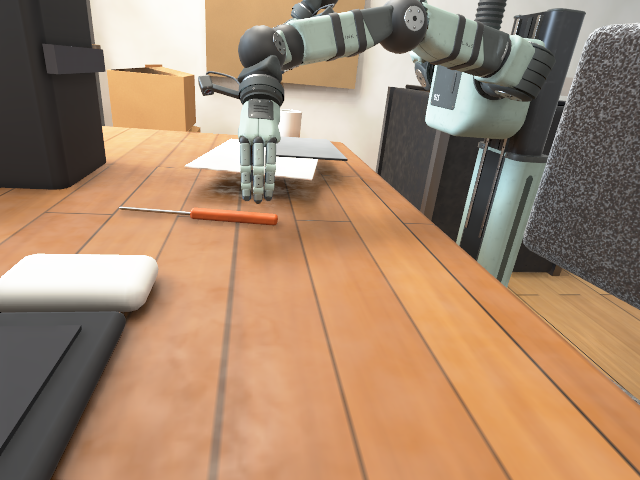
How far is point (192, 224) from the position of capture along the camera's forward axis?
56.9 cm

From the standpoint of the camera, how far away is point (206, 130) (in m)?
3.05

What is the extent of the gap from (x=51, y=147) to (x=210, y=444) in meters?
0.59

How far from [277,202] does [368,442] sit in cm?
49.3

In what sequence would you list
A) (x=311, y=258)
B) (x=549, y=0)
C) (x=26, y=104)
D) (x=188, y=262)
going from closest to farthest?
(x=188, y=262)
(x=311, y=258)
(x=26, y=104)
(x=549, y=0)

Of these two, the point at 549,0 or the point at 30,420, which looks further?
the point at 549,0

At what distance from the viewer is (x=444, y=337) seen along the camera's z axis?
1.221 feet

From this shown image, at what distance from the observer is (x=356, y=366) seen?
0.32m

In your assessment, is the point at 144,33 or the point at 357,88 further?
the point at 357,88

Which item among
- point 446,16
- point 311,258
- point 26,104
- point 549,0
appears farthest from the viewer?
point 549,0

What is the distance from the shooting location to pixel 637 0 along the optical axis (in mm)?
3152

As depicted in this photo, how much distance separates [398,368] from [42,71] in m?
0.65

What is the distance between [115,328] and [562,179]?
0.76m

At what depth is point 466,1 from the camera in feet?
9.72

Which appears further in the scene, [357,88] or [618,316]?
[357,88]

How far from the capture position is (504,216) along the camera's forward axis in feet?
3.57

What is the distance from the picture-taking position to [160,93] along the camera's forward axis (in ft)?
7.22

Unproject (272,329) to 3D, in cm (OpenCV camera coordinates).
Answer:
(-4.3, 8.2, 35.9)

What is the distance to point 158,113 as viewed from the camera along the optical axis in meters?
2.24

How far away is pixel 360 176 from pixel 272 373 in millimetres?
685

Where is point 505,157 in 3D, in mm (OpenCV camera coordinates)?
(501, -223, 1061)

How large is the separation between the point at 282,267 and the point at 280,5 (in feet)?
9.18

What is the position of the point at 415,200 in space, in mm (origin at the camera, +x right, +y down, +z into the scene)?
(542, -224, 2226)
